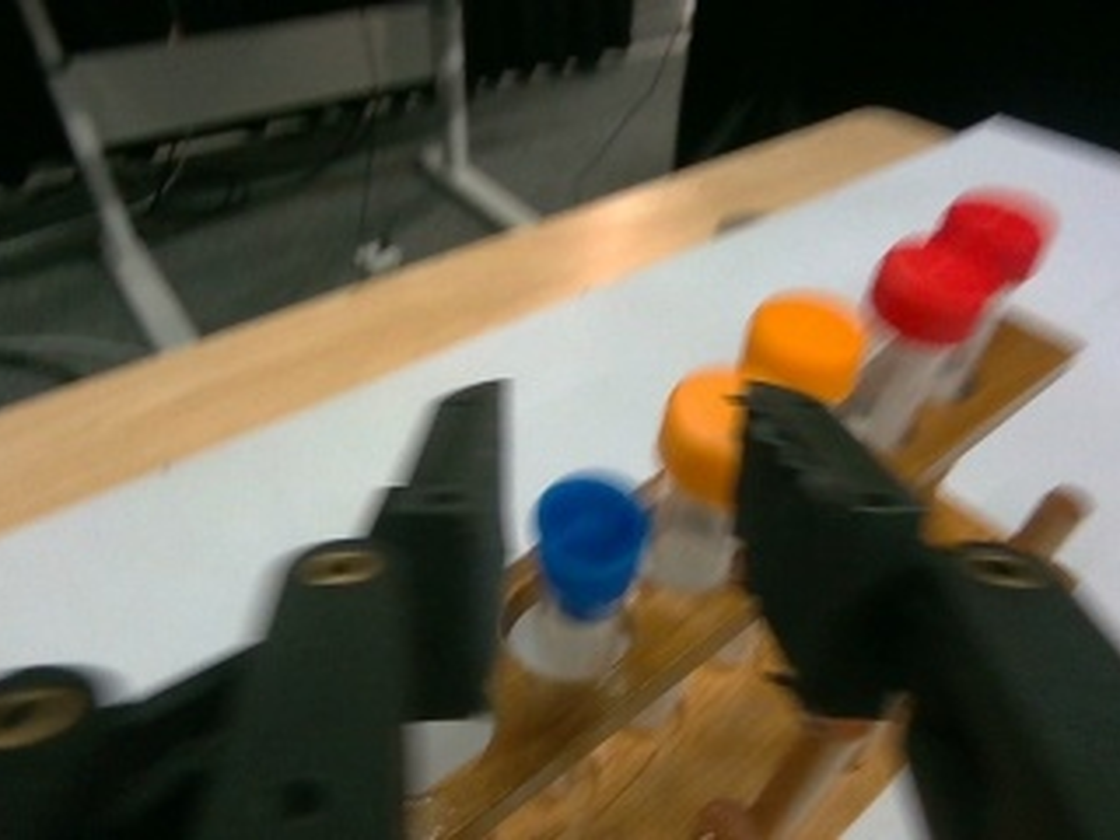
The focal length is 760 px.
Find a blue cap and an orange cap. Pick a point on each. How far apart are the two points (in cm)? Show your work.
Blue cap: pixel (593, 516), depth ≈ 10.6 cm
Orange cap: pixel (806, 337), depth ≈ 13.4 cm
Offset in the image plane ≈ 4.8 cm
Depth offset = 13.4 − 10.6 = 2.8 cm
Total distance = √(offset in the image plane² + depth offset²) = √(4.8² + 2.8²) = 5.6 cm
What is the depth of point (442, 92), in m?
1.67
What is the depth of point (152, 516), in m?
0.26
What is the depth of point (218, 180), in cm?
180.4
